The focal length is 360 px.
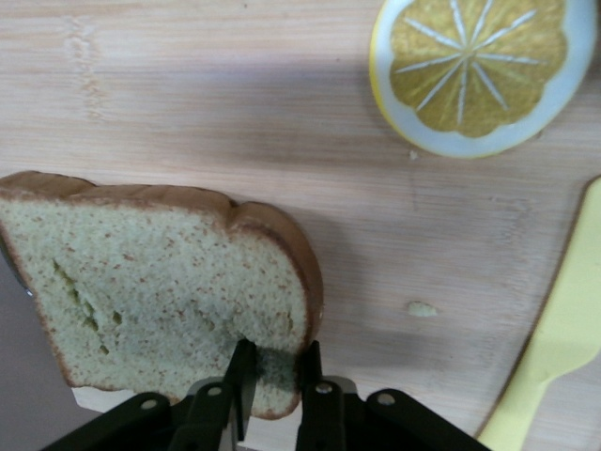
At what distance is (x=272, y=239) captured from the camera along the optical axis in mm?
130

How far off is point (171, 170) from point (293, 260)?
6.3 cm

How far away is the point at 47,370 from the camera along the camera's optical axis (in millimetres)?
242

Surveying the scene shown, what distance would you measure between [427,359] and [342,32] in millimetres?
132

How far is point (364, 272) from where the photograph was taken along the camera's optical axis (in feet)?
0.48

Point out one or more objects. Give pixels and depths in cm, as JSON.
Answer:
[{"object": "slice", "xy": [160, 272], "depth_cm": 14.9}]

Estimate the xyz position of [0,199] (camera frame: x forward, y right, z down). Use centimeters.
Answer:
(15.1, -12.7, -1.1)

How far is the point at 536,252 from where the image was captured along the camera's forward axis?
125 millimetres

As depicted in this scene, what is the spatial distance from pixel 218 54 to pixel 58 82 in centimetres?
7.0

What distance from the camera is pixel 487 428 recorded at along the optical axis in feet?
0.53

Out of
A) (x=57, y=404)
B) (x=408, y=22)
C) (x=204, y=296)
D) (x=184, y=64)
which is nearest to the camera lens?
(x=408, y=22)

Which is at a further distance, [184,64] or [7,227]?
[7,227]

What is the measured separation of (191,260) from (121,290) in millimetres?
43

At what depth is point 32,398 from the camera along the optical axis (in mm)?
262

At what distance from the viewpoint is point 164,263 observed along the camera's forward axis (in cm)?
14.6

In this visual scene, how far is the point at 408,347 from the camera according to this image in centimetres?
15.5

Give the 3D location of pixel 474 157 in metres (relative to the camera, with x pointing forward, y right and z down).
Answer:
(0.115, 0.055, -0.022)

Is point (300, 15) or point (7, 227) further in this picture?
point (7, 227)
